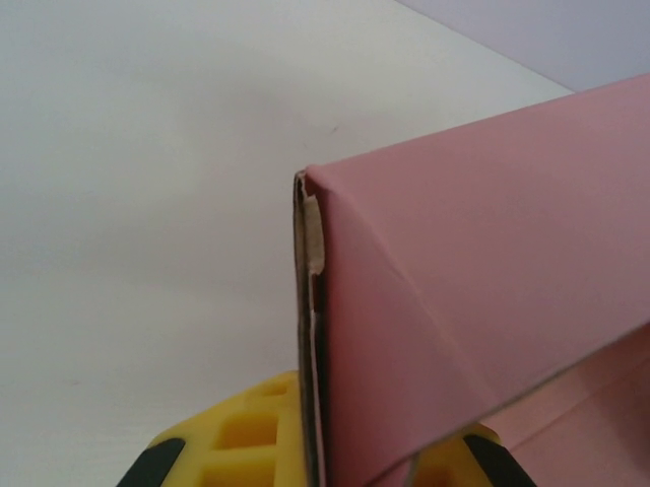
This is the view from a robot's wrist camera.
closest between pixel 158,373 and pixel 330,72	pixel 158,373
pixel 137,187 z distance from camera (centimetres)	26.5
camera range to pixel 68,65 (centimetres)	27.3
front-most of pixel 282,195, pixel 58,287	pixel 58,287
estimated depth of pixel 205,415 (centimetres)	7.1
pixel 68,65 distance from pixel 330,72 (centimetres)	21.7
